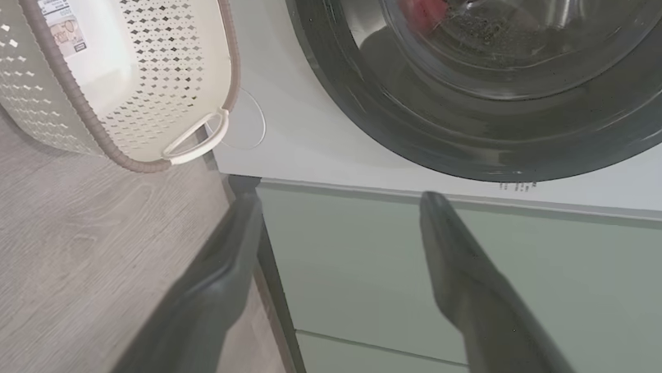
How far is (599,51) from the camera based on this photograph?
43.0cm

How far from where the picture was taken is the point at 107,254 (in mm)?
575

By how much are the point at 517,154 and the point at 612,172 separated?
134 mm

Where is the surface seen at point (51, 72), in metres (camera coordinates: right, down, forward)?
(-0.227, -0.093, 0.334)

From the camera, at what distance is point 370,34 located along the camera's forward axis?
0.487 meters

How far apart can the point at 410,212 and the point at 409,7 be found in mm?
315

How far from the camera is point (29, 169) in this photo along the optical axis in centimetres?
46.3

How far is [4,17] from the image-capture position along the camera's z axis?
32.0 centimetres

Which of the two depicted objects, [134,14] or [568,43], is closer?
[568,43]

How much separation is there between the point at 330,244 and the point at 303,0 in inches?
17.76

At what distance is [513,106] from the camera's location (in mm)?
482

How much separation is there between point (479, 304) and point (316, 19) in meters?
0.466

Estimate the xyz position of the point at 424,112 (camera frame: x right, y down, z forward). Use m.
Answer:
(0.121, -0.096, 0.513)

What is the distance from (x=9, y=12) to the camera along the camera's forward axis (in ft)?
1.027

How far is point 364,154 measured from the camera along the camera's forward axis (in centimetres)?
61.3

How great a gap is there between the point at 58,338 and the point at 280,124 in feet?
1.338

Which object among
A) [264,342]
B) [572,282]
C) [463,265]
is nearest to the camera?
[463,265]

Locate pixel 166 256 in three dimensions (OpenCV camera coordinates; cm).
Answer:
(-27.4, 11.7, 68.6)

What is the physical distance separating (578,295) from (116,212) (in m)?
0.734

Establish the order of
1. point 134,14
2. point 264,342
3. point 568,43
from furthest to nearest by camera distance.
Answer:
1. point 264,342
2. point 134,14
3. point 568,43

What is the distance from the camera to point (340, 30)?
1.586ft

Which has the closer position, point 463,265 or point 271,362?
point 463,265

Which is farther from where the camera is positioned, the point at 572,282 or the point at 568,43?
the point at 572,282
